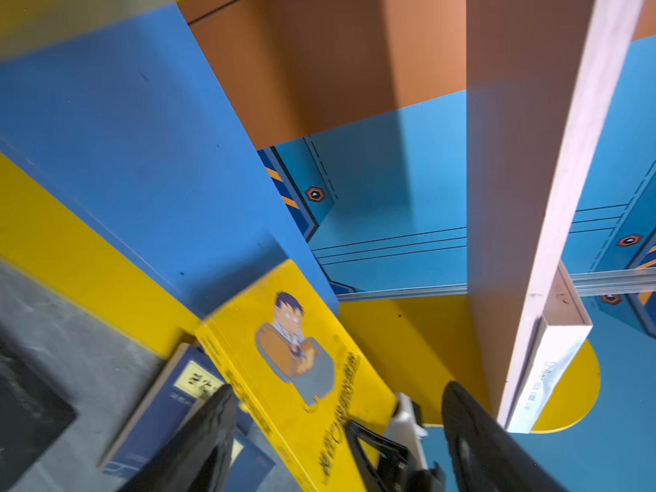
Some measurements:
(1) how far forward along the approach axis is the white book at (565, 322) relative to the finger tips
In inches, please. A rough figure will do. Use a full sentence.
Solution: The along-axis distance from the fingertips to the white book at (565, 322) works out to 3 in.
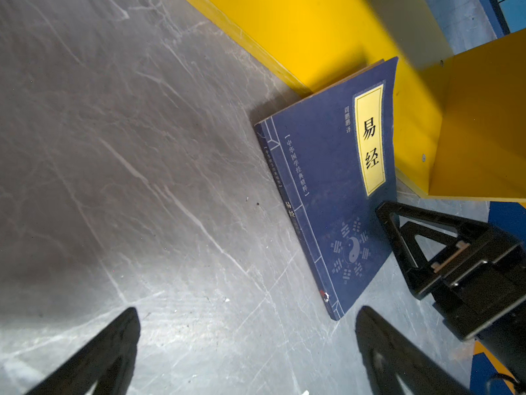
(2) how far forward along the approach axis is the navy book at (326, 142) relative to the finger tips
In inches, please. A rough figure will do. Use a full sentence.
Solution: The along-axis distance from the fingertips to the navy book at (326, 142) works out to 5 in.
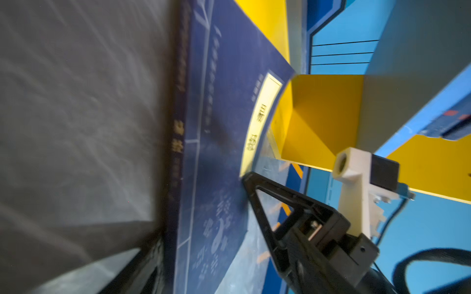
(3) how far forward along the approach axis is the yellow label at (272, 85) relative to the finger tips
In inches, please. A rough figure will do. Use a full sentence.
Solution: The along-axis distance from the fingertips to the yellow label at (272, 85) works out to 4 in.
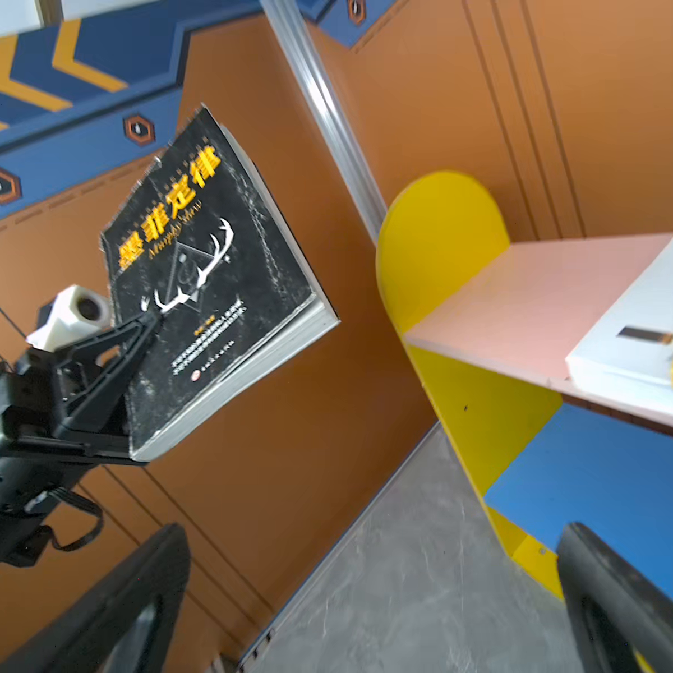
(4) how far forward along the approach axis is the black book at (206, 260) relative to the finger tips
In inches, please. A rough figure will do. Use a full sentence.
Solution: The along-axis distance from the fingertips to the black book at (206, 260) works out to 8 in.
